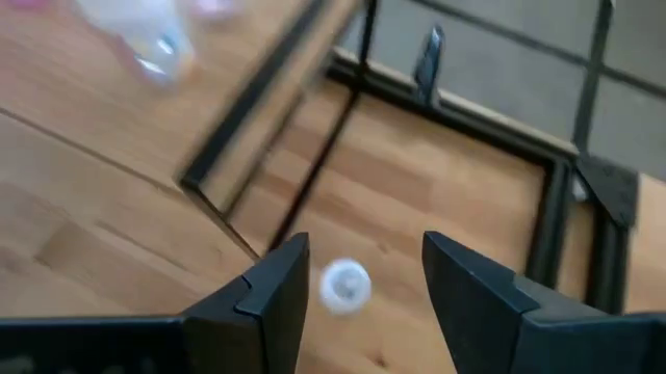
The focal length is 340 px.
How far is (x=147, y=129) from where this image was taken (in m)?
0.325

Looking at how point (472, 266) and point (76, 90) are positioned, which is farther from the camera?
point (76, 90)

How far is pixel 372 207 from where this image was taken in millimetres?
315

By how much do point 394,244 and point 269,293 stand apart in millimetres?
248

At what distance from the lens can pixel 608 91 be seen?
4.381ft

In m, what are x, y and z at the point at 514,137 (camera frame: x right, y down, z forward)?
(0.177, -0.051, 0.341)

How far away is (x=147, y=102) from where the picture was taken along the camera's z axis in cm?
33.6

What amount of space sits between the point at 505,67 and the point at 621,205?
121.0 centimetres

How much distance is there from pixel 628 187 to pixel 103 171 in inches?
19.92

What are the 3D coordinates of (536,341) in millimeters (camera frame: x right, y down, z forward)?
(32, 25, 55)

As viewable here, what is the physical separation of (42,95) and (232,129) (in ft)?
0.968

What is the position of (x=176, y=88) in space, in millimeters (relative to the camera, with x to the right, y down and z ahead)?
(-169, -102, 346)

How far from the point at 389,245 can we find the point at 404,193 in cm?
5.4

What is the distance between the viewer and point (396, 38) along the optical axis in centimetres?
133.3

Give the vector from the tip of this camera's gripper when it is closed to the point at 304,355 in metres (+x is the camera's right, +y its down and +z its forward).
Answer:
(-0.039, 0.113, 0.152)

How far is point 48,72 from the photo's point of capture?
13.36 inches

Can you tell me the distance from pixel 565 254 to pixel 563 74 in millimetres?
1373

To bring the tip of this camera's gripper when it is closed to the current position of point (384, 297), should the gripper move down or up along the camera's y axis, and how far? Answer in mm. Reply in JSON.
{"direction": "down", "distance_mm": 74}

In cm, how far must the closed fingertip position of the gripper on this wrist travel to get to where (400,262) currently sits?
19.9

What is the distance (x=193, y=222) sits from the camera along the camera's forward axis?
0.963ft

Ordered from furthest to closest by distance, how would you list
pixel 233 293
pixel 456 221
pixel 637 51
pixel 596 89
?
pixel 637 51 → pixel 596 89 → pixel 456 221 → pixel 233 293

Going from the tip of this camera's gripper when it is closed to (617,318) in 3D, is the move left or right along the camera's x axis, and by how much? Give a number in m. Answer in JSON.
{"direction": "right", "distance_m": 0.023}

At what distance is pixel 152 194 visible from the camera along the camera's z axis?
30.0cm

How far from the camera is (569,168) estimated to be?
33.3 centimetres

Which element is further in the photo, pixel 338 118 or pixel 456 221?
pixel 338 118

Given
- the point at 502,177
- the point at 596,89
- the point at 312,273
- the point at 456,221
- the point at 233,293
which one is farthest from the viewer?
the point at 596,89
